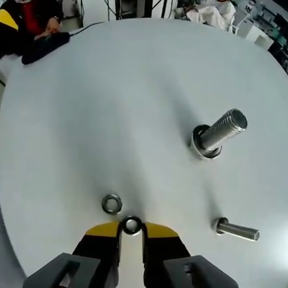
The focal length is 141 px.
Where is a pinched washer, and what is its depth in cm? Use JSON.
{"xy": [132, 225], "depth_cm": 12.5}
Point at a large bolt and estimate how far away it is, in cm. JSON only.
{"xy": [219, 131], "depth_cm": 9.1}
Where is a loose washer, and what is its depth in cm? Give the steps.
Position in the image: (111, 204)
Endpoints: (101, 204), (122, 204)
Size in pixels = 122 - 101 = 21 px
True size ~ 2.0 cm
Depth = focal length * true size / size in pixels = 141 * 2.0 / 21 = 13.4 cm
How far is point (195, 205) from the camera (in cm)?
12.8
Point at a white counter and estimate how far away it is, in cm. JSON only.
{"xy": [107, 99], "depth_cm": 15.6}
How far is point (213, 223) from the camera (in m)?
0.123
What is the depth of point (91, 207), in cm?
13.0
